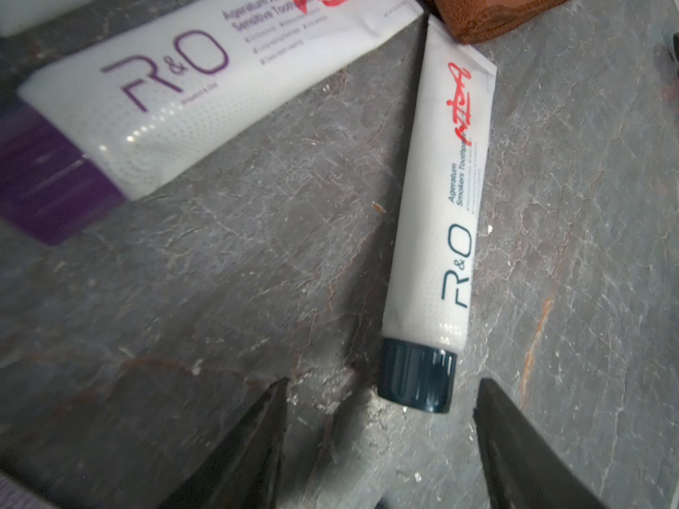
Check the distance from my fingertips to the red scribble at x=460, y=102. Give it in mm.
Approximately 125 millimeters.
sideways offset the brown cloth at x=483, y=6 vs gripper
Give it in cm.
Right by 5.2 centimeters.
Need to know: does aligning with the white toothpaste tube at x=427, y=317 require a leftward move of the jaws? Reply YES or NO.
NO.
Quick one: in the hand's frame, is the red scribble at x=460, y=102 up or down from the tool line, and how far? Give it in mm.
Up by 77 millimeters.
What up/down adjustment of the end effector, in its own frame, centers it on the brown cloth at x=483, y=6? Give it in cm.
Up by 11.6 centimeters.
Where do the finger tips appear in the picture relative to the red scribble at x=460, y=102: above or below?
Below.
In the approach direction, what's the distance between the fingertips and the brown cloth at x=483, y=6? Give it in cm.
Approximately 11.6 centimeters.
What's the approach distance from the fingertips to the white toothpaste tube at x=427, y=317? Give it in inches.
Approximately 0.9 inches.
